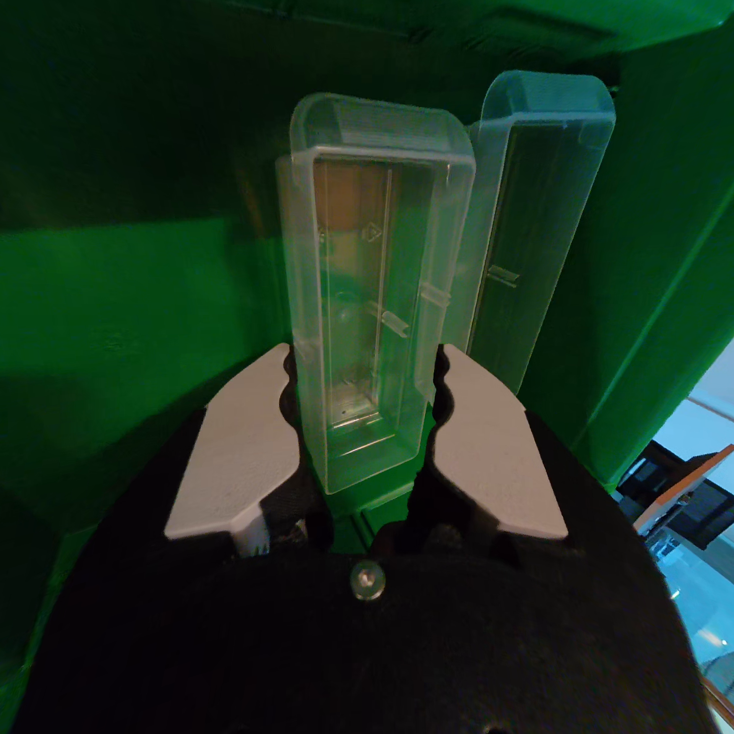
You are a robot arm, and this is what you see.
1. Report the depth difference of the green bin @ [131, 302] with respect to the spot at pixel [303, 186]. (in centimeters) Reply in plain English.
It's 2.5 centimeters deeper.
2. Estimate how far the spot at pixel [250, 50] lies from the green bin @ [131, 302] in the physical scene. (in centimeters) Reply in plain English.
Somewhere around 8.7 centimeters.
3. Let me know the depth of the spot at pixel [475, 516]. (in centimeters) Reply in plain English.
About 6.5 centimeters from the camera.
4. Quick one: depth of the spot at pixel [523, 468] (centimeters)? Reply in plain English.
Approximately 7.3 centimeters.
